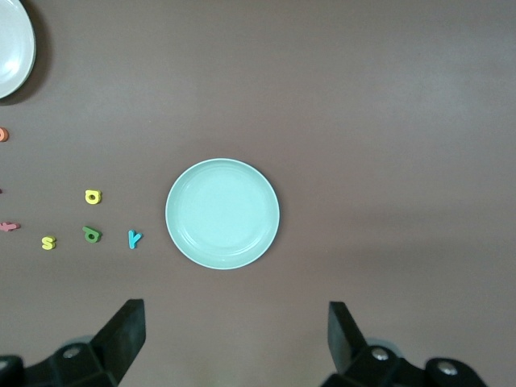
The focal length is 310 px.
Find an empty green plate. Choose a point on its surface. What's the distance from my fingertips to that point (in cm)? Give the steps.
Where the fingertips would meet: pixel (239, 308), depth ≈ 16.4 cm
Empty green plate: pixel (222, 214), depth ≈ 56.5 cm
Forward = object depth - fingertip depth = 56.5 - 16.4 = 40.1 cm
Right of the fingertips ≈ -5.6 cm
Down from the fingertips ≈ -2.5 cm
Distance = sqrt(forward^2 + right^2 + down^2) = sqrt(40.1^2 + (-5.6)^2 + (-2.5)^2) = 40.6 cm
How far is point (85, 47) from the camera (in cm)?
52.3
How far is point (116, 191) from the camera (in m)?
0.564
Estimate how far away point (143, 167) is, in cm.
55.6
